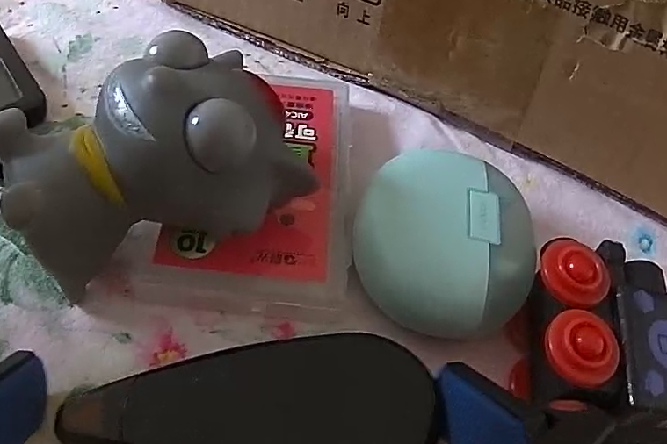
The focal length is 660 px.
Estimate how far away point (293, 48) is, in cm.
23.7
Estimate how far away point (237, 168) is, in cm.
14.9
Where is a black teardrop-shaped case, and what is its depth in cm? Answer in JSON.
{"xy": [325, 417], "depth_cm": 13.2}
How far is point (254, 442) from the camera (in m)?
0.133
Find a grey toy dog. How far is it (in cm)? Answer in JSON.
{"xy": [184, 144], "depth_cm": 14.6}
